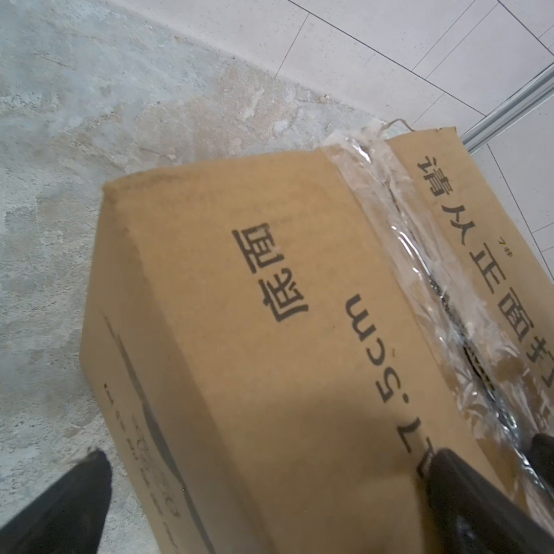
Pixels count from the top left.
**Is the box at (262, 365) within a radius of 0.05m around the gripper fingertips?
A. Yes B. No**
A

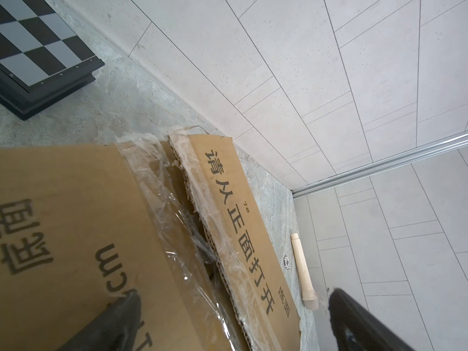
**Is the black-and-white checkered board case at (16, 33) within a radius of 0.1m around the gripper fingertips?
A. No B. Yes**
A

